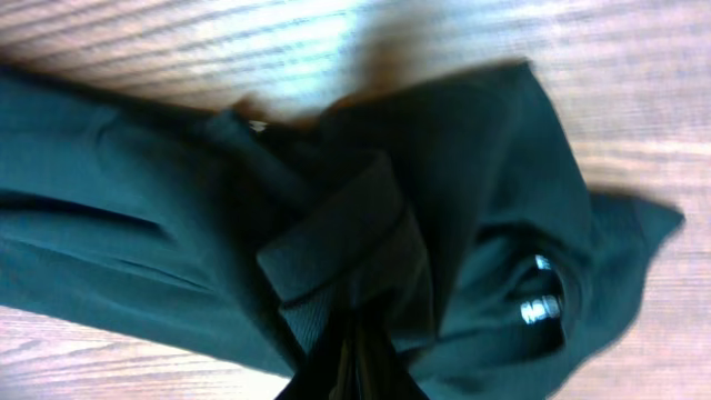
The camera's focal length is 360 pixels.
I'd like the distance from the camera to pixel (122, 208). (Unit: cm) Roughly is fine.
21 cm
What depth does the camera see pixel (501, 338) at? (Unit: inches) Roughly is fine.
9 in
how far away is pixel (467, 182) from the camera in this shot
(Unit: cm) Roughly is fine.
18 cm
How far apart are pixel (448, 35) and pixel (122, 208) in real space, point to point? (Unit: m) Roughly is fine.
0.20 m
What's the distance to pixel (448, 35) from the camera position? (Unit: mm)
160 mm
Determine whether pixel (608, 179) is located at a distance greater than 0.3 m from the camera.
no
